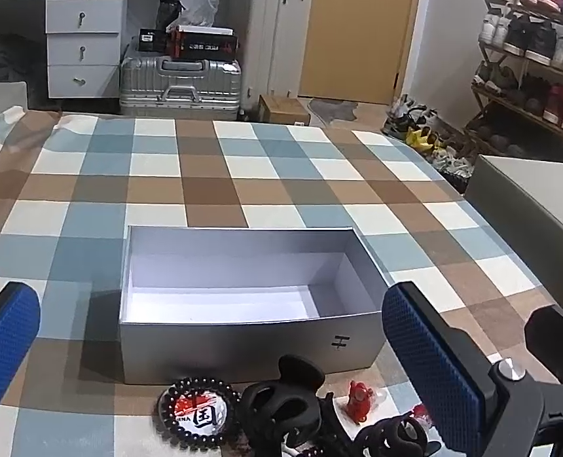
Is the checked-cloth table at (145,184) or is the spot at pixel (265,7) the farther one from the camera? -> spot at pixel (265,7)
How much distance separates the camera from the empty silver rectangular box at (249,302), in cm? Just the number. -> 33.0
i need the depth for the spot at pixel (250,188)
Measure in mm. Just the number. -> 488
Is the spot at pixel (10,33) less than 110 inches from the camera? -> yep
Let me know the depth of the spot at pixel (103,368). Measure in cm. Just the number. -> 24.7
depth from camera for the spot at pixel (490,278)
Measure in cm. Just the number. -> 41.5
